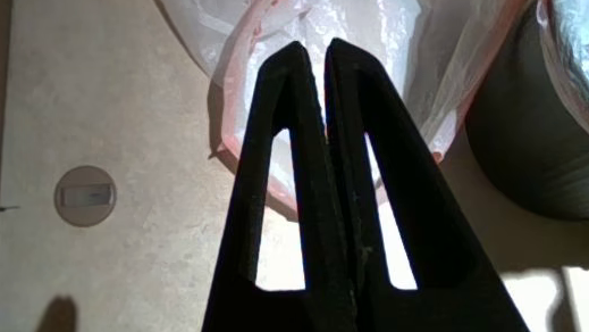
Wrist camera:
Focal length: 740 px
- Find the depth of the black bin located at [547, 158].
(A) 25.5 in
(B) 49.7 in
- (A)
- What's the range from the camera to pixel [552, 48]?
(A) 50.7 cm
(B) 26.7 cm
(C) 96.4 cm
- (A)
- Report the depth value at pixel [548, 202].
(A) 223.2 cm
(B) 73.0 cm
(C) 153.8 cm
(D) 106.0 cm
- (B)
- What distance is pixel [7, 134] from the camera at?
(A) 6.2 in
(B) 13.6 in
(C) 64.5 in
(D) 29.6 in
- (D)
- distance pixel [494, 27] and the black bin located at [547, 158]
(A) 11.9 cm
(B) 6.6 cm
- (A)
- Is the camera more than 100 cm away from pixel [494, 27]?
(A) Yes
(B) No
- (B)
